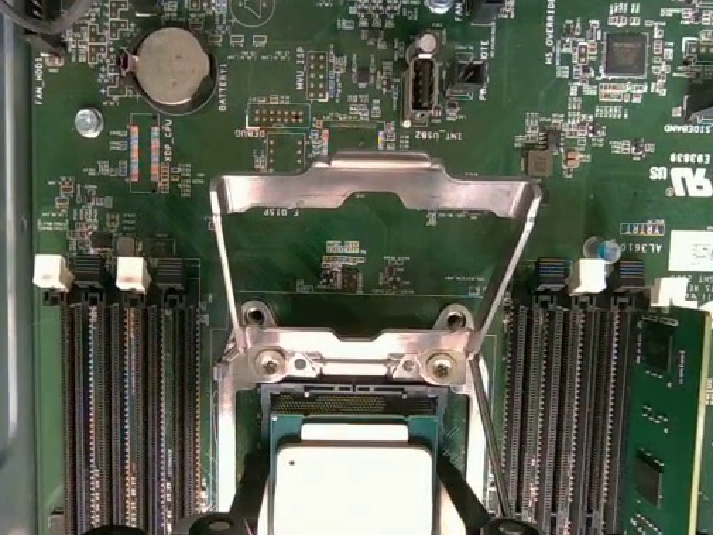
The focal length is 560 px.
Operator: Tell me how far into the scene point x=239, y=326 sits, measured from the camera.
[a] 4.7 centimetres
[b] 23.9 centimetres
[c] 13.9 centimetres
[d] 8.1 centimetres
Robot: [c] 13.9 centimetres
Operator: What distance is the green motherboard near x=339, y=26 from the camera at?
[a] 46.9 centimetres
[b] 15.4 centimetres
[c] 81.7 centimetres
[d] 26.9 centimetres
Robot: [b] 15.4 centimetres
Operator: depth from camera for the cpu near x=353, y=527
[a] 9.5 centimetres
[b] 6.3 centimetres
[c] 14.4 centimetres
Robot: [c] 14.4 centimetres
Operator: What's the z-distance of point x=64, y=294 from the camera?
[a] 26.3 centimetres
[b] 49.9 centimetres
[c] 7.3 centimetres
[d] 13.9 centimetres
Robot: [d] 13.9 centimetres
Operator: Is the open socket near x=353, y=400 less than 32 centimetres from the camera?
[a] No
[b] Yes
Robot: [b] Yes
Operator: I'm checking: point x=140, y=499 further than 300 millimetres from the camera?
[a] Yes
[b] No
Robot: [b] No
